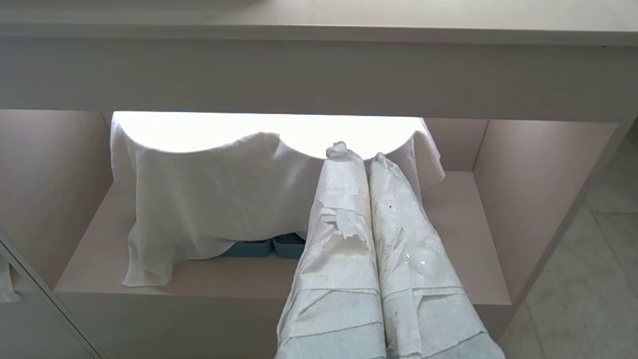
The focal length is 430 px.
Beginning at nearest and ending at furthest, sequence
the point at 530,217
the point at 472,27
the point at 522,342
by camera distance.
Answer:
the point at 472,27 → the point at 530,217 → the point at 522,342

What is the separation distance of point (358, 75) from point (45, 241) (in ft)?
2.083

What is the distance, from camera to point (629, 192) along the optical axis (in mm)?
1450

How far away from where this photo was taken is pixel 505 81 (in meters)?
0.436

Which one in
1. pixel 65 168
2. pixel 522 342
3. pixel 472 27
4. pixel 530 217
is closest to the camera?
pixel 472 27

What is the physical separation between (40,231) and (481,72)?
73.1 cm

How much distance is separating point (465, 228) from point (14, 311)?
2.922 feet

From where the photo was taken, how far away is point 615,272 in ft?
4.078

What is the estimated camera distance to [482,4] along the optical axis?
1.413 feet

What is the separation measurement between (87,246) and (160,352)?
284 mm

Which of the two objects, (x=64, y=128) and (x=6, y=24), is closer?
(x=6, y=24)

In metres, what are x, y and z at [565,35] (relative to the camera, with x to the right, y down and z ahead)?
(0.226, -0.132, 0.393)

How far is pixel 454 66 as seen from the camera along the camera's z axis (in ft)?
1.395

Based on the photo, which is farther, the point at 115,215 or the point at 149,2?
the point at 115,215

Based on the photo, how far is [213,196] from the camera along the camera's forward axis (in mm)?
707

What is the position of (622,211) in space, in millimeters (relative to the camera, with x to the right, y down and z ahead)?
(1009, 106, 1396)

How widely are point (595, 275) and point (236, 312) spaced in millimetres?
1068

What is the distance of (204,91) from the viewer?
45.9 centimetres

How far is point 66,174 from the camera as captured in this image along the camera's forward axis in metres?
0.805

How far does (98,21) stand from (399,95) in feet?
0.975

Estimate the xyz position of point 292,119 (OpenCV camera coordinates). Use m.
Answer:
(-0.041, -0.094, 0.684)

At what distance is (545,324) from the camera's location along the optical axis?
113.1cm

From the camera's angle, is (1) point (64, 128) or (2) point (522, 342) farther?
(2) point (522, 342)
